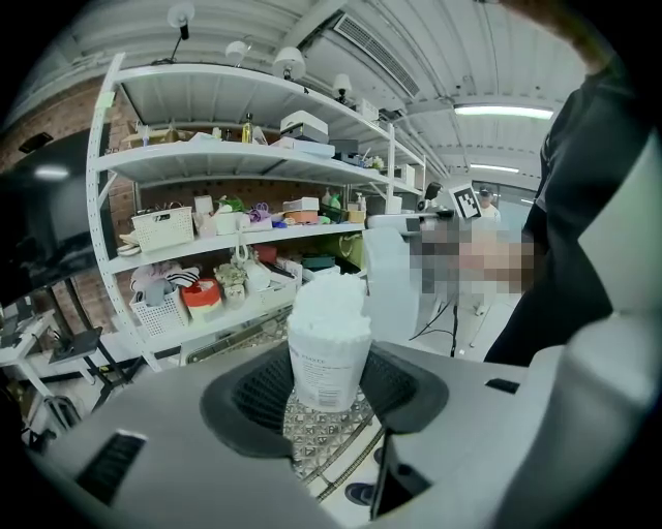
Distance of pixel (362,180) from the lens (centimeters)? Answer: 137.3
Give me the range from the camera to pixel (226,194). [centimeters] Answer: 105.3
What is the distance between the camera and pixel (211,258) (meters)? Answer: 1.108
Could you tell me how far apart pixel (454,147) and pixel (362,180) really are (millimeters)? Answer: 3623
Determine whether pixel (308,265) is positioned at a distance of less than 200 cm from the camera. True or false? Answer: true
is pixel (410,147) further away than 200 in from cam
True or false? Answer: false
